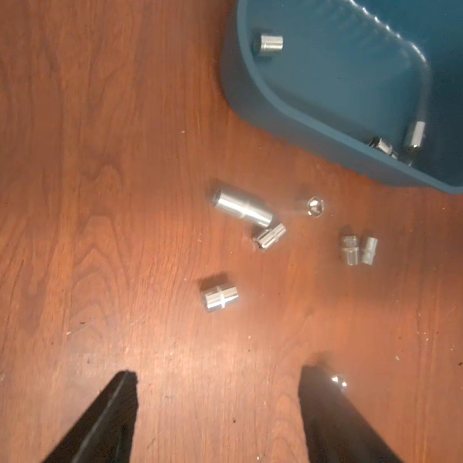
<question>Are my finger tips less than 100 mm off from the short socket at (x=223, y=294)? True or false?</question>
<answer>False</answer>
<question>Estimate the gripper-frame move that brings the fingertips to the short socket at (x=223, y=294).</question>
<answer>1 mm to the right, 65 mm down, 108 mm forward</answer>
